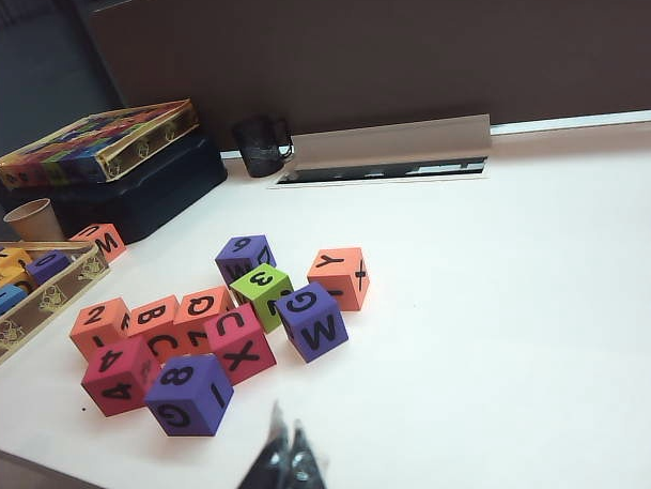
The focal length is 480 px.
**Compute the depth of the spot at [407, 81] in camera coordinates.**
80.8 cm.

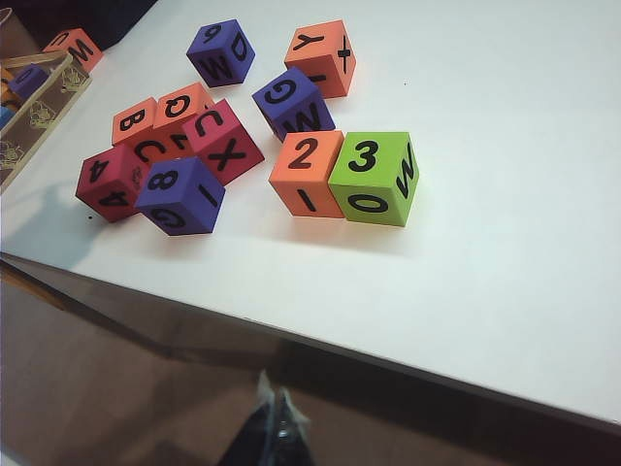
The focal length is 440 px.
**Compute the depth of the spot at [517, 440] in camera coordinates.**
87.8 cm.

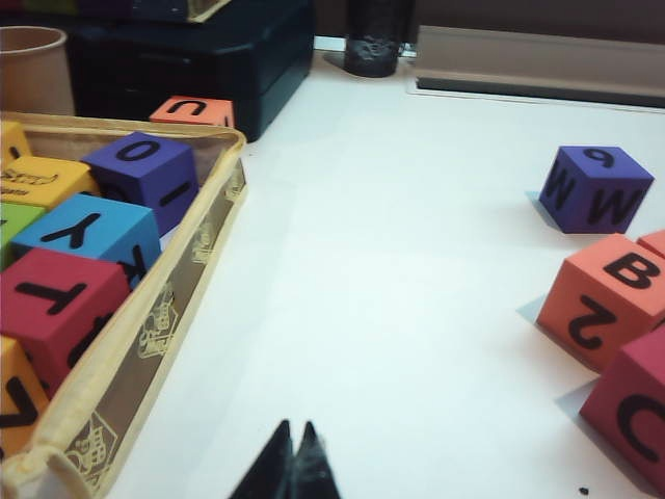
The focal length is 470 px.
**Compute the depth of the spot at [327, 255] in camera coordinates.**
33.0 cm.

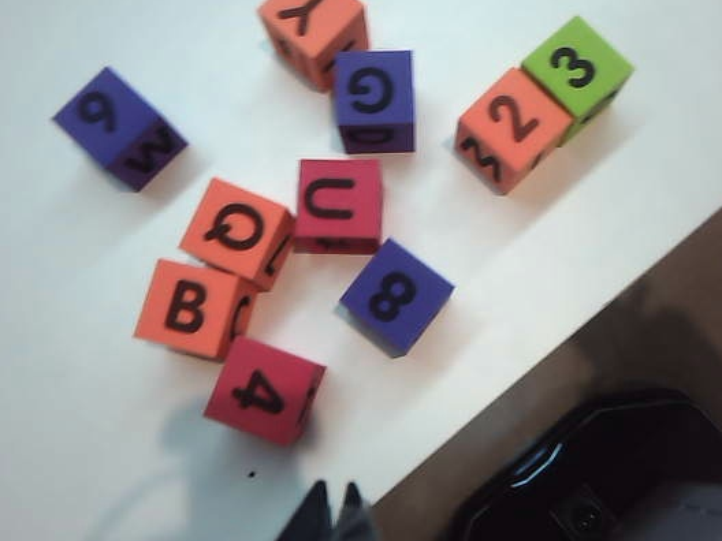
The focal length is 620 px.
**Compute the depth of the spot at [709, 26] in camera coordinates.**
43.0 cm.

